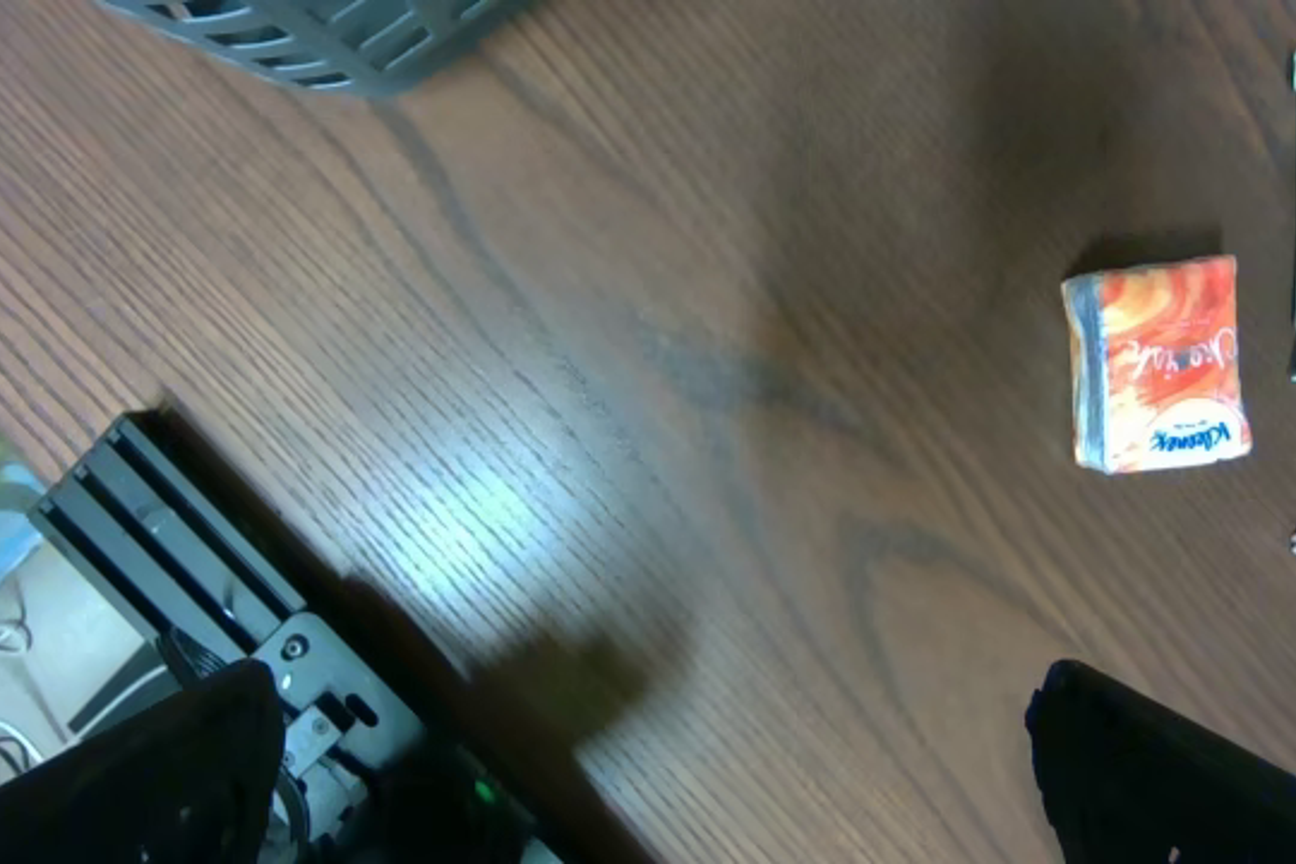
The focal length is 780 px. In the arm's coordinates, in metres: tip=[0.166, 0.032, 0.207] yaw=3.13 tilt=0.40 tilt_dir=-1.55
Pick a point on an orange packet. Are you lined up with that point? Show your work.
Orange packet: at (1153, 313)
Going straight down, the gripper lands at: (654, 489)
Error right in the image ≈ 0.173 m
Error up in the image ≈ 0.069 m
Image right, in the arm's axes = (cos(yaw), sin(yaw)) = (cos(3.13), sin(3.13)) = (-1.000, 0.012)
Image up, in the arm's axes = (-sin(yaw), cos(yaw)) = (-0.012, -1.000)
Move = error right × image right + error up × image up = 0.173 × (-1.000, 0.012) + 0.069 × (-0.012, -1.000) = (-0.174, -0.067) m
Target = tip + move = (0.166, 0.032) + (-0.174, -0.067) = (-0.008, -0.035) m
Distance to move = √((-0.174)² + (-0.067)²) = 0.186 m
Lined up (within 0.02 m)? 0.186 ≥ 0.02, so no
